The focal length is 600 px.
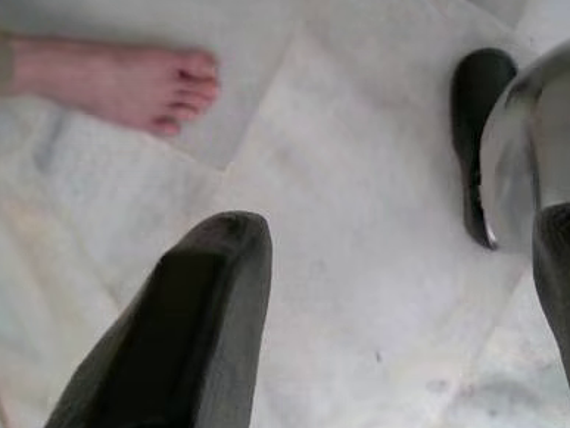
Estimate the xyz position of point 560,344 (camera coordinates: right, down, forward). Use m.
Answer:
(0.045, 0.022, 0.094)

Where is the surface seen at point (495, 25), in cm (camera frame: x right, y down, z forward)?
(20.9, -18.8, 56.7)

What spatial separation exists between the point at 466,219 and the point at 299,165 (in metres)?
0.182

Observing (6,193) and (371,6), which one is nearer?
(371,6)

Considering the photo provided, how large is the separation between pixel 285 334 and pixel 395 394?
13.5 cm

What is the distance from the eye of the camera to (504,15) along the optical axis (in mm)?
563

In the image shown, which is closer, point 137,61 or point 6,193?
point 137,61

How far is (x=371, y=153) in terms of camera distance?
61.2 centimetres

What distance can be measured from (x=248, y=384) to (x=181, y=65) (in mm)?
576

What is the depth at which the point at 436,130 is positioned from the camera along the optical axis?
59.4 cm

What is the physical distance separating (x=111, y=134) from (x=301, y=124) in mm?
214

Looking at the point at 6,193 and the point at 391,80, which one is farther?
the point at 6,193

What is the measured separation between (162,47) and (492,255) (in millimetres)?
404

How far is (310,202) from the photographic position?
63.4cm

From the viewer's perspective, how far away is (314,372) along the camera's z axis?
0.660 meters

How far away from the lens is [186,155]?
0.660 meters

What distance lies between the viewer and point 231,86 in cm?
63.7

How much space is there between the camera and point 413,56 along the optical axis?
0.590 meters

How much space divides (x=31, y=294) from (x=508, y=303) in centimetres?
53.7

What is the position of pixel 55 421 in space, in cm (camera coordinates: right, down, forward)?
(-2.3, 2.1, 6.6)

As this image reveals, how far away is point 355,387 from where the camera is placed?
0.651 m
